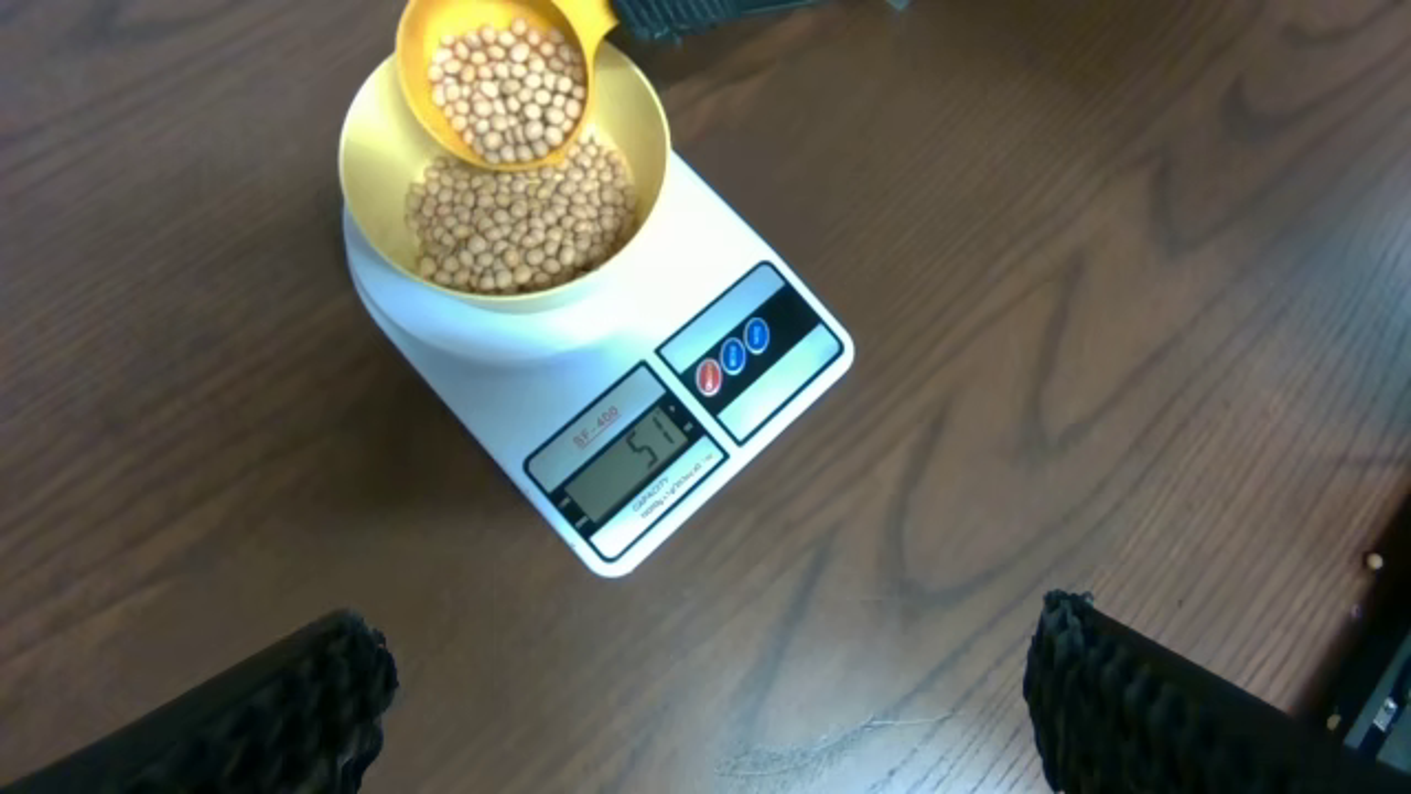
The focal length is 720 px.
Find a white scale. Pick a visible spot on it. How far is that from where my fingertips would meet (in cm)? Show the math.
Where the fingertips would meet: pixel (704, 651), depth ≈ 9.5 cm
White scale: pixel (625, 393), depth ≈ 30.3 cm
Forward = object depth − fingertip depth = 30.3 − 9.5 = 20.8 cm
Right of the fingertips ≈ -3.5 cm
Down from the fingertips ≈ -3.5 cm
Straight-line distance = √(forward² + right² + down²) = √(20.8² + (-3.5)² + (-3.5)²) = 21.4 cm
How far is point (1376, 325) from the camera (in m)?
0.366
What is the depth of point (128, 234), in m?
0.327
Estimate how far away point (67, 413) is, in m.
0.302
